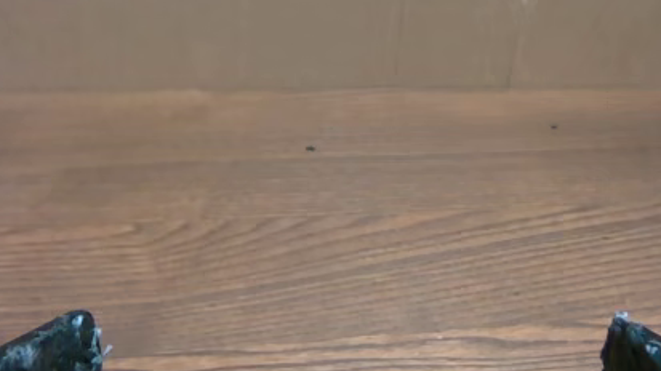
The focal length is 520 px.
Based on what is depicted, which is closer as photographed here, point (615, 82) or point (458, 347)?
point (458, 347)

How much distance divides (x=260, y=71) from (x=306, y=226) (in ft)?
0.898

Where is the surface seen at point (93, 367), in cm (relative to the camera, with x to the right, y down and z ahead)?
(-4.2, 3.3, 9.8)

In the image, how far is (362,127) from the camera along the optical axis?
542mm

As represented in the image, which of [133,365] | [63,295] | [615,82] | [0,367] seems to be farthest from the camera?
[615,82]

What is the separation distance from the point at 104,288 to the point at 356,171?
22.3 cm

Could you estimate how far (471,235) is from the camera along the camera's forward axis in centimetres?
39.3

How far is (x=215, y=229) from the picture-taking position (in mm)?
393

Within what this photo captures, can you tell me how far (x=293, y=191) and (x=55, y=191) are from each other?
19.1 cm

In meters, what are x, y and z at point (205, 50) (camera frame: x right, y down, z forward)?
(-0.140, -0.153, 0.590)

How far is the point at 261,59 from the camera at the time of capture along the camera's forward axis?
23.67 inches

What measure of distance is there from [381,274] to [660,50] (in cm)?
53.9

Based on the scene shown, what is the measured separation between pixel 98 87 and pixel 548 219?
500mm

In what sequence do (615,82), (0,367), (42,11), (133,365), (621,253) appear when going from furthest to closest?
(615,82), (42,11), (621,253), (133,365), (0,367)

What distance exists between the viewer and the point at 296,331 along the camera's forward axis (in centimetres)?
31.5

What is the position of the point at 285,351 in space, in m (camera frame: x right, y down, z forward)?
(-0.025, 0.094, 0.303)

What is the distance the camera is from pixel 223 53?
59.4 centimetres

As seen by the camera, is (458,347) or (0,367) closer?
(0,367)

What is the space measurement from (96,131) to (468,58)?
0.423 m

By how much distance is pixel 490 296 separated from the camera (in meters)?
0.340

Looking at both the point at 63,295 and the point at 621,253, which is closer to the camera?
the point at 63,295

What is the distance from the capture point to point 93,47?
579 millimetres

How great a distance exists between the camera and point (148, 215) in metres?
0.407
